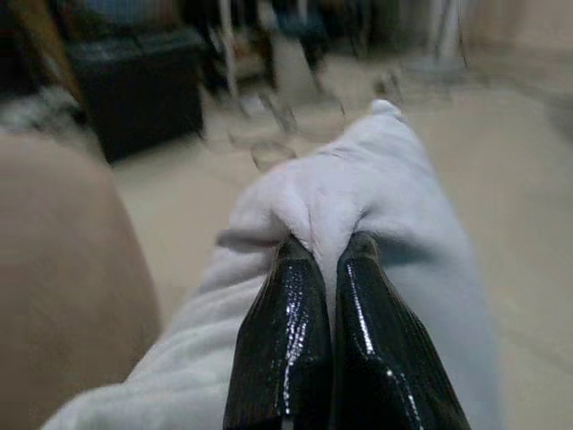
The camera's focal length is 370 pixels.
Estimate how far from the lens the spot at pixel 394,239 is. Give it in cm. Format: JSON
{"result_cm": 10.2}

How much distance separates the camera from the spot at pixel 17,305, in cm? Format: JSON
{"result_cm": 24.9}

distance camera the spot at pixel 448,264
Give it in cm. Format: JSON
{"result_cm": 12.0}

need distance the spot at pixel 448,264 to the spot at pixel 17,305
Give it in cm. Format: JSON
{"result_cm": 27.2}

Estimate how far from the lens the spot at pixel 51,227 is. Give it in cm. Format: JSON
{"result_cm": 31.8}

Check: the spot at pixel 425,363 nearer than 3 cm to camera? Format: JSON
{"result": false}

